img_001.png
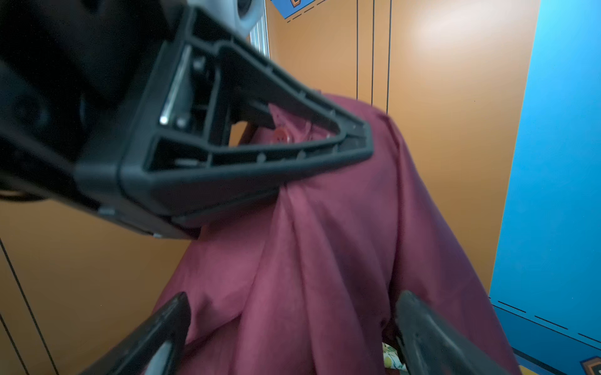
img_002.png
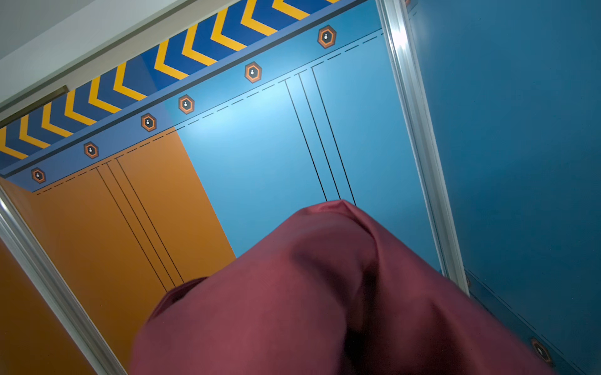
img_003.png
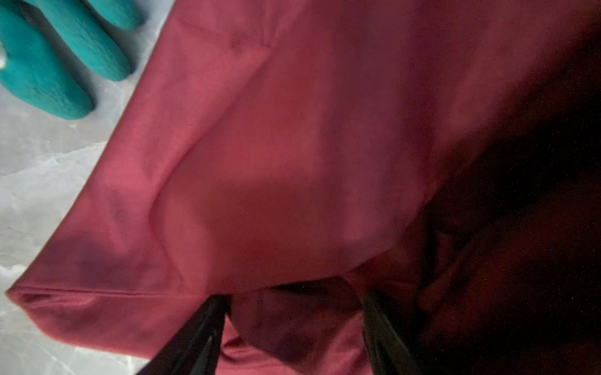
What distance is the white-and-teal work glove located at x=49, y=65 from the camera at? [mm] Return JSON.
{"result_mm": 97}
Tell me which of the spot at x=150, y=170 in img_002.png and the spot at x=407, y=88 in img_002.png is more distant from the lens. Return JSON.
{"result": "spot at x=150, y=170 in img_002.png"}
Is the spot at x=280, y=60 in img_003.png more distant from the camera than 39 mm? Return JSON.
{"result": true}
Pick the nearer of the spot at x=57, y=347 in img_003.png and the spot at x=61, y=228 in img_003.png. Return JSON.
{"result": "spot at x=61, y=228 in img_003.png"}
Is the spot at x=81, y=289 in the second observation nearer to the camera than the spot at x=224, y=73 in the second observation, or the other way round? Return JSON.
{"result": "spot at x=224, y=73 in the second observation"}
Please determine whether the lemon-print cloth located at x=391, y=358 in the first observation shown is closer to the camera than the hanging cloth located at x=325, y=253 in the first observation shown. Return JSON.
{"result": false}
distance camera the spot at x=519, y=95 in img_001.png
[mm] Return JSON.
{"result_mm": 315}
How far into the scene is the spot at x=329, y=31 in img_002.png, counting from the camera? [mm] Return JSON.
{"result_mm": 505}
